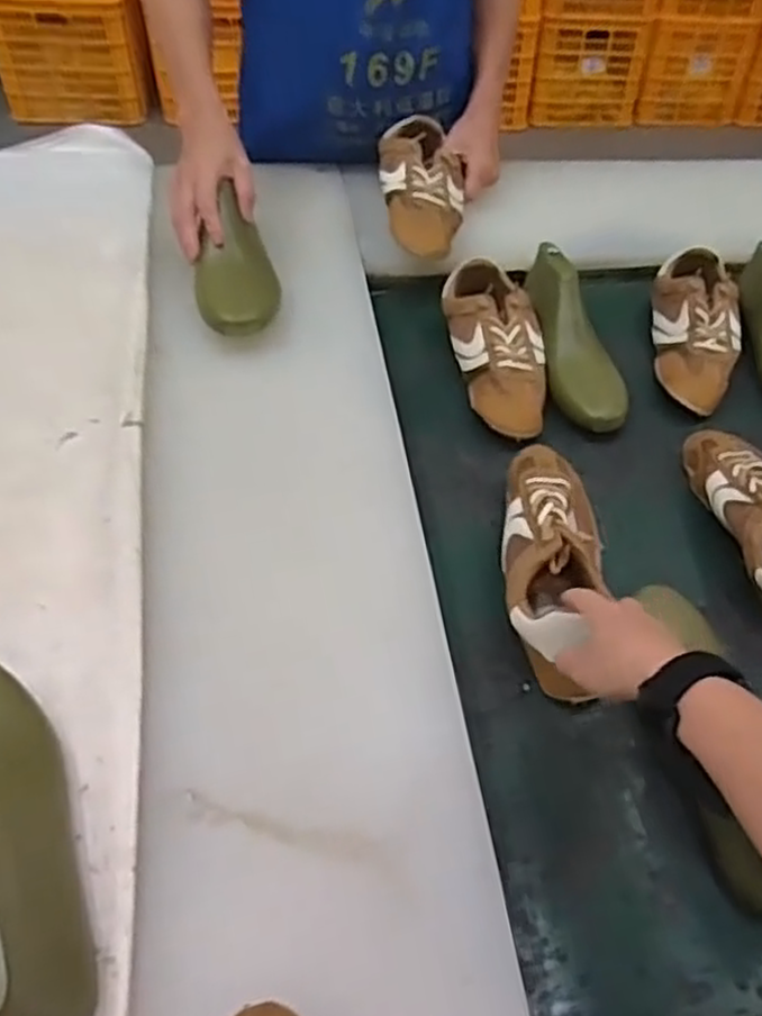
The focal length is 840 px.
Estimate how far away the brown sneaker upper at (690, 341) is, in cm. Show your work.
Edges: (695, 245), (701, 417)
Actual size ≈ 20.3 cm
Size in pixels = √((701 - 695)² + (417 - 245)²) = 172 px
Depth = focal length · actual size / size in pixels = 840 · 20.3 / 172 = 99.1 cm
